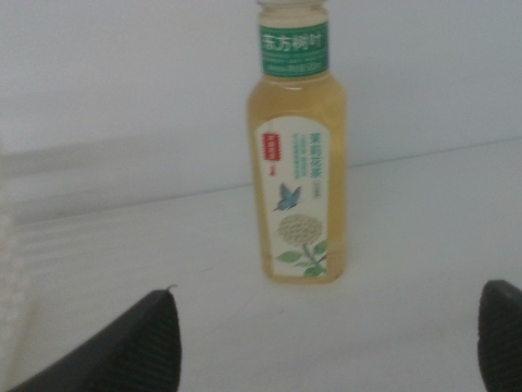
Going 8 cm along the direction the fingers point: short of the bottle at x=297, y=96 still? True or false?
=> True.
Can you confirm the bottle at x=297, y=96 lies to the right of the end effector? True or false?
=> False.
